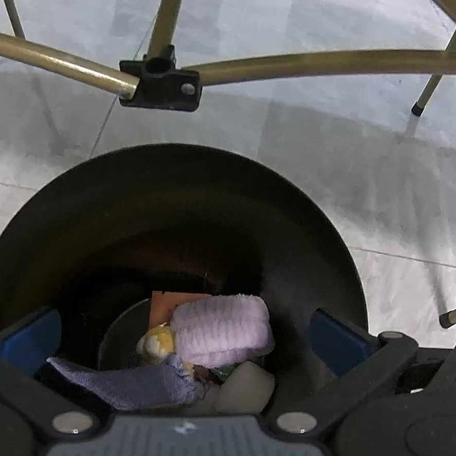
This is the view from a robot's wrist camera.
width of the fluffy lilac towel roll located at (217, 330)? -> roughly 89mm
